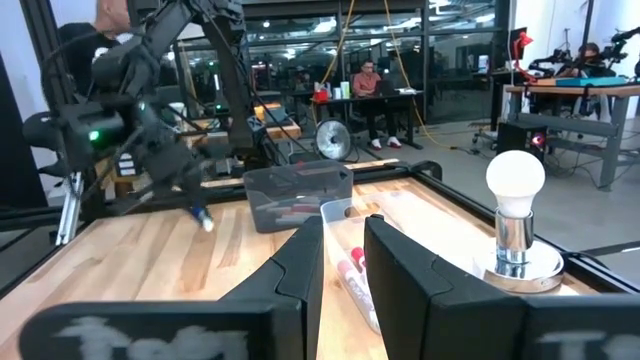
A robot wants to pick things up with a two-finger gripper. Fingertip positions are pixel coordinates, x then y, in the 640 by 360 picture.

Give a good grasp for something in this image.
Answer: [[319, 272], [381, 284]]

